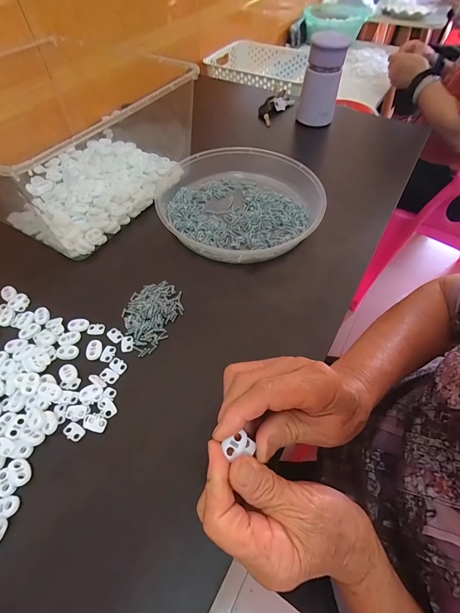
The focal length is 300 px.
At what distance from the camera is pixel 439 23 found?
1.26m

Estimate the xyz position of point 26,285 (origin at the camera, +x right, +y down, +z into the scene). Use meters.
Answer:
(-0.252, -0.026, 0.367)

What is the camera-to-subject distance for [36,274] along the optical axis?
0.38m

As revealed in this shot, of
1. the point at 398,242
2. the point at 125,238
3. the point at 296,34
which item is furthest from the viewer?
the point at 296,34

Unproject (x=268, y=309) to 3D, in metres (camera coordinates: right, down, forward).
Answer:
(0.045, 0.004, 0.348)

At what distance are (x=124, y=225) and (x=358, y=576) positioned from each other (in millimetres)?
449

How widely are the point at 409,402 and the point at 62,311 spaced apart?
0.40 meters

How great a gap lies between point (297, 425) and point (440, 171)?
97.2 centimetres

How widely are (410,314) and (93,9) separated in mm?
722

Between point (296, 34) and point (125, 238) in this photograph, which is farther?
point (296, 34)

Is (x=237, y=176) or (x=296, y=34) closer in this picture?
(x=237, y=176)

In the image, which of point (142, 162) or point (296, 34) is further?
point (296, 34)

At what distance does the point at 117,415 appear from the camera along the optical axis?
0.925 ft

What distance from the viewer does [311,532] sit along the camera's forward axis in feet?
0.57

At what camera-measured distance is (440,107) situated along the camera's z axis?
81.3 centimetres

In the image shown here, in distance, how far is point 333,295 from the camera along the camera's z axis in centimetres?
36.2

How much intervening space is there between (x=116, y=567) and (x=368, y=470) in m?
0.24

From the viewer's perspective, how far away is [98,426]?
0.27 meters

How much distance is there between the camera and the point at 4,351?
31.4 centimetres

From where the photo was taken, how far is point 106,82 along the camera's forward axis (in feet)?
2.06

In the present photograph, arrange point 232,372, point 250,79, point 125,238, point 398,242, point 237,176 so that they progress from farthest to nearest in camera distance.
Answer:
point 398,242, point 250,79, point 237,176, point 125,238, point 232,372

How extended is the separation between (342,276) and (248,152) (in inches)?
10.45

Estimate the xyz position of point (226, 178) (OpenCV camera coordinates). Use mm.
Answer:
(-6, -213, 492)
